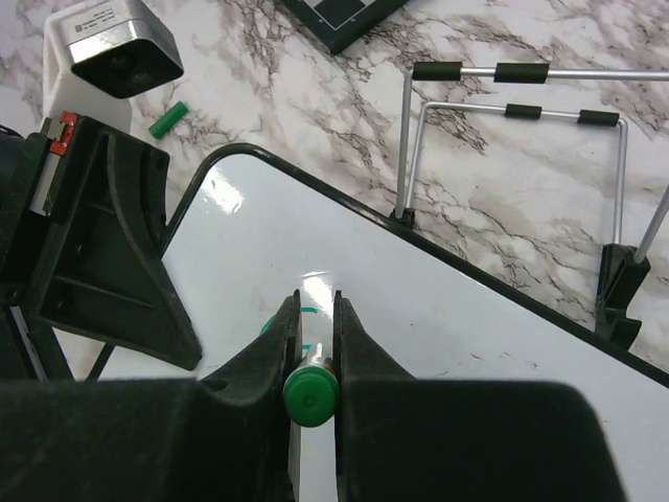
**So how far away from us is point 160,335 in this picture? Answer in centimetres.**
Around 21 centimetres

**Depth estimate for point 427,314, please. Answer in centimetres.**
Around 19 centimetres

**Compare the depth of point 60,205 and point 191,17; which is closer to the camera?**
Point 60,205

